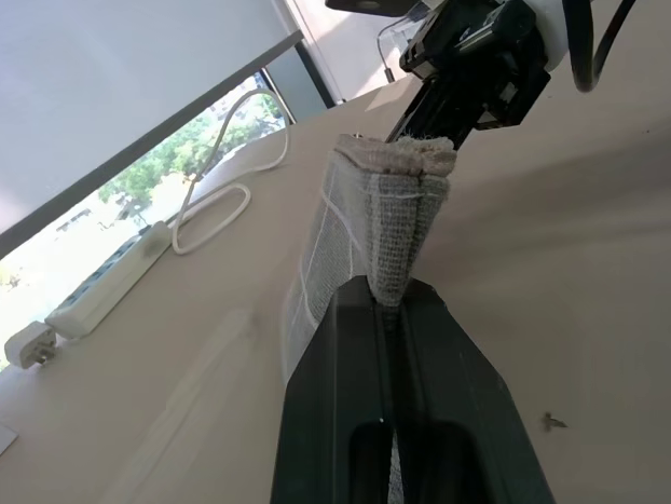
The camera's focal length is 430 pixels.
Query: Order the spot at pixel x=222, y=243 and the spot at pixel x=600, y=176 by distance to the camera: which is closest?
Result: spot at pixel x=600, y=176
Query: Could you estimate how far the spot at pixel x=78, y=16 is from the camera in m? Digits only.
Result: 0.787
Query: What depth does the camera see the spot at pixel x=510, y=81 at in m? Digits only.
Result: 0.182
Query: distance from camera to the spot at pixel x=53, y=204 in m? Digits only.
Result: 0.712
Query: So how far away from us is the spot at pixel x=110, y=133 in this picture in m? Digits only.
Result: 0.805
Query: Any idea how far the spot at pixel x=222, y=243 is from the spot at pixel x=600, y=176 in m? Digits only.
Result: 0.356
